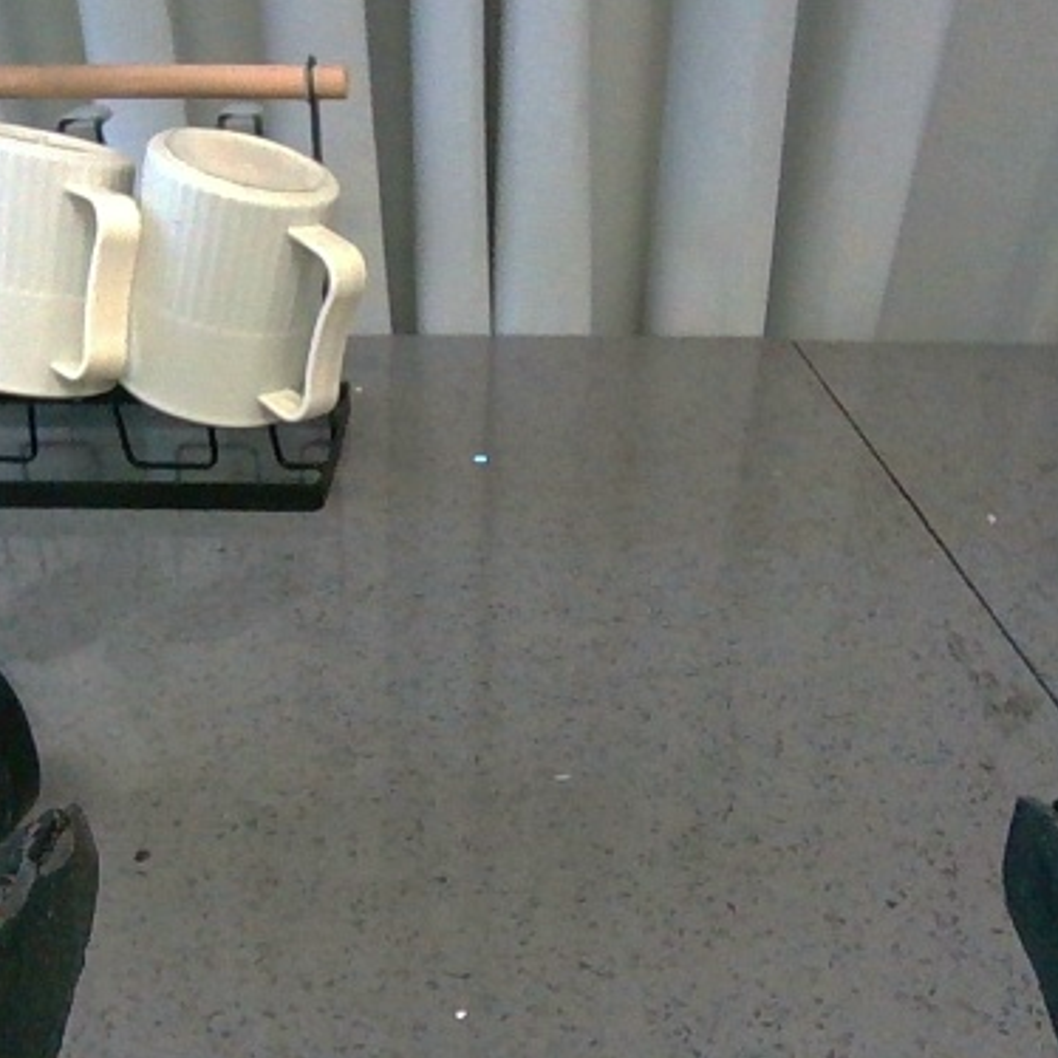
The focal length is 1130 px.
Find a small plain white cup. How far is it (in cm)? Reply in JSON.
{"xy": [38, 224], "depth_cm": 44.1}
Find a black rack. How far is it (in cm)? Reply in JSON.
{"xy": [114, 451], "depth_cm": 57.2}
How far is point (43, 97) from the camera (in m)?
0.492
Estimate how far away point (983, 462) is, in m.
0.552
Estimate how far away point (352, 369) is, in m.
0.681
